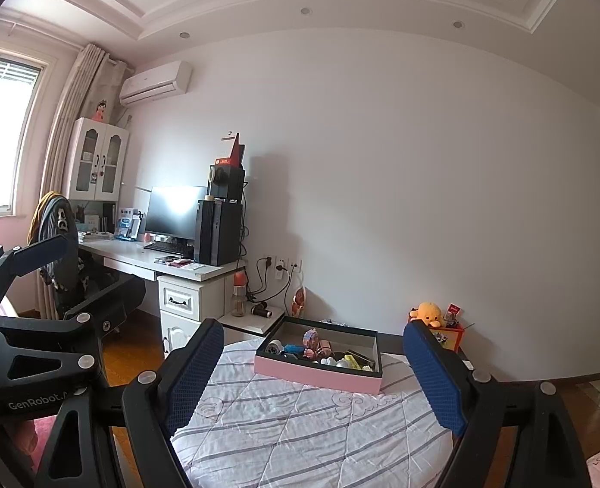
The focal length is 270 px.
**Question:** How far does the pink tray at (317,373) sit from the red box at (451,336)?
[A] 0.55 metres [B] 1.14 metres [C] 2.38 metres [D] 0.27 metres
**Answer:** [B]

**Question:** How far does the yellow plush at (429,313) sit from the bench at (144,257)?
[A] 1.71 metres [B] 0.82 metres
**Answer:** [A]

**Question:** How far does the spot at pixel (280,177) sit from the striped quilt at (300,436)?
[A] 2.86 metres [B] 1.52 metres
**Answer:** [B]

**Question:** How far does the spot at pixel (441,336) sit from the spot at pixel (440,219)?
[A] 0.70 metres [B] 0.47 metres
**Answer:** [A]

**Question:** How far does the spot at pixel (449,204) sit from the spot at pixel (109,150)?
[A] 1.74 metres [B] 2.74 metres
**Answer:** [B]

